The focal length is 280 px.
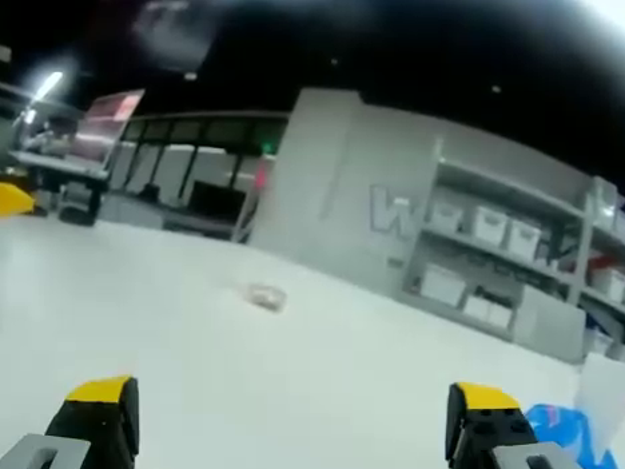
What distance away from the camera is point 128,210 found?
2108 mm

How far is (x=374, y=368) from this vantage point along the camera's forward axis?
331mm

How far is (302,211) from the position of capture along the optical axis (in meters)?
3.015

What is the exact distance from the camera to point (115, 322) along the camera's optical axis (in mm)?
208

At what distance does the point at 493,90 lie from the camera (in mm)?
2095

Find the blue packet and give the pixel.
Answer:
[572, 437]

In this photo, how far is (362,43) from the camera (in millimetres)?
2348

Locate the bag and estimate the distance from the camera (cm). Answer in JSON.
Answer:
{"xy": [266, 298], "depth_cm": 44.6}

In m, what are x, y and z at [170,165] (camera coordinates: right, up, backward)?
(-2.332, 1.200, -4.208)

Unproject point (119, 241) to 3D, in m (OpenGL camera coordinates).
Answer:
(-0.415, -0.008, -0.513)

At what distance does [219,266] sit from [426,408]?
55.1 centimetres

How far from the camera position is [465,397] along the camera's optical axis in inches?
3.38

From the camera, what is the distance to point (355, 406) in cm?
22.2

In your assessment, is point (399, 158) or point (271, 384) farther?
point (399, 158)

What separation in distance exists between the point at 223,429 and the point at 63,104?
16.411 ft

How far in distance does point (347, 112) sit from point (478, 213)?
183.6cm

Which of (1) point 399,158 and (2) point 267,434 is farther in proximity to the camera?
(1) point 399,158

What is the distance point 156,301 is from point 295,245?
2684 mm

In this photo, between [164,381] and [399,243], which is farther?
[399,243]
